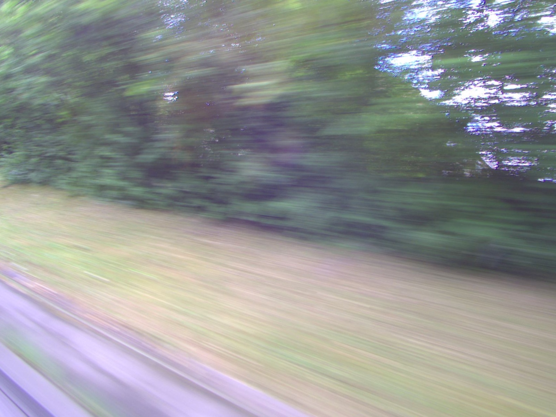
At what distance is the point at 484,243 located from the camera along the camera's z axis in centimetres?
381

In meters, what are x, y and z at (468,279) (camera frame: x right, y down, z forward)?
(2.18, 0.78, 3.81)

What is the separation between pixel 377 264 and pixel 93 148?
25.9 feet

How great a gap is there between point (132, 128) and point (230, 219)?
3194mm

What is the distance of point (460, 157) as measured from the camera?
13.8 ft

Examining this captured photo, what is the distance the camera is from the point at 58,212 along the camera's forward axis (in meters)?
8.93

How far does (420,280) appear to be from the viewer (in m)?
3.93

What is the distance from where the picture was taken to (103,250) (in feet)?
19.5

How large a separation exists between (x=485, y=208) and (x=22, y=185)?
15697 mm

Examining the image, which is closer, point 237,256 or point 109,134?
point 237,256

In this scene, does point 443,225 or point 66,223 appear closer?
point 443,225

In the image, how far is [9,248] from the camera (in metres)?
6.33

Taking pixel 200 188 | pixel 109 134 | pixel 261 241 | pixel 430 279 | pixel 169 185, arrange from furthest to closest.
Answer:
pixel 109 134 > pixel 169 185 > pixel 200 188 > pixel 261 241 > pixel 430 279

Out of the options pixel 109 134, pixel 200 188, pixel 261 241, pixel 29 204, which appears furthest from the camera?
pixel 29 204

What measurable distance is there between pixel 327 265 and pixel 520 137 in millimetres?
2575

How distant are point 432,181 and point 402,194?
408 mm

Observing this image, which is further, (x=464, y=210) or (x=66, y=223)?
(x=66, y=223)

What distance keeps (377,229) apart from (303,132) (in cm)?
240

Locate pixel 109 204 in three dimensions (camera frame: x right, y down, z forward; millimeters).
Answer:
(-4147, -90, 8672)

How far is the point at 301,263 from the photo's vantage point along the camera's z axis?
185 inches

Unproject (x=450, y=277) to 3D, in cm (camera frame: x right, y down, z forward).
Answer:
(203, 79, 392)

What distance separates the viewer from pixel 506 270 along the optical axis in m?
3.81

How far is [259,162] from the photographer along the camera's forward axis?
591cm
